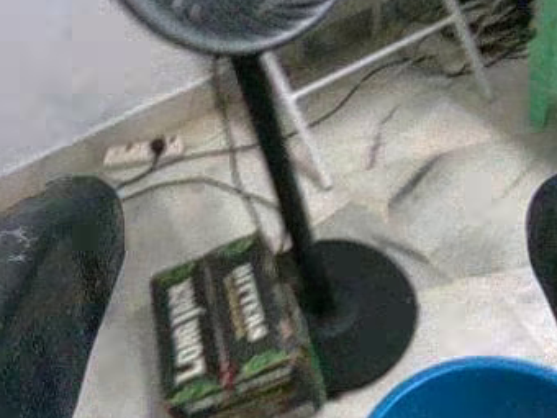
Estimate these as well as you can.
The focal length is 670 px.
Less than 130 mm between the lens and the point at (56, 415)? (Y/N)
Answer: Y.
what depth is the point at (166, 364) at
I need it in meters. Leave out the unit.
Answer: 0.906
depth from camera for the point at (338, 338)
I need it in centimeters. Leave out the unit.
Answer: 100.6
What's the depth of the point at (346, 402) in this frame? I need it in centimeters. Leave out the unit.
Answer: 96.0
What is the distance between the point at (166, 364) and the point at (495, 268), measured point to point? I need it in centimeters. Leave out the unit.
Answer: 52.5
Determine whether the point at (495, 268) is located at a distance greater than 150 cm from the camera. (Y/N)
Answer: N.
